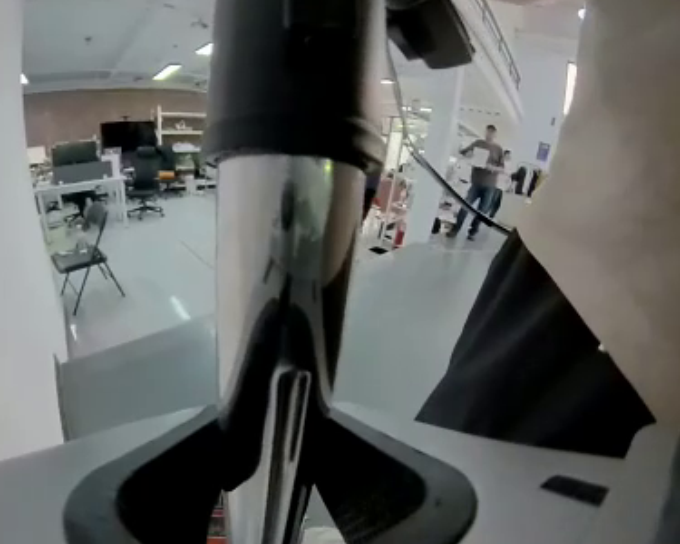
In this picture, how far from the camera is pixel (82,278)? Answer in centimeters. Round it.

172 cm

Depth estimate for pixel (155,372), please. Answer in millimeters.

1082 mm

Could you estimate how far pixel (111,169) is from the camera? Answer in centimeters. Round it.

251 cm

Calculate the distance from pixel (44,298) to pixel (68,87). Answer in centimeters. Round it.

468 cm

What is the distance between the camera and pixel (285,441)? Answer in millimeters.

79 mm

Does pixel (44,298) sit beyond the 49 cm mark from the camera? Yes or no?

yes

